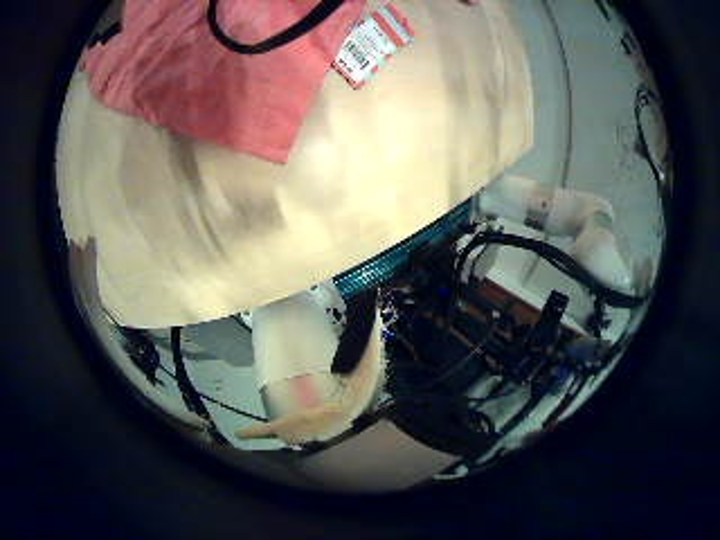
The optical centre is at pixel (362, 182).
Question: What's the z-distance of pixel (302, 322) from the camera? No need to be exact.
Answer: 13cm

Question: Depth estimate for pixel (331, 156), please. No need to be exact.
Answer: 13cm

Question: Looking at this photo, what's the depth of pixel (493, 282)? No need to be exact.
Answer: 105cm

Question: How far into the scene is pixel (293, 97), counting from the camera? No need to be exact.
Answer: 9cm

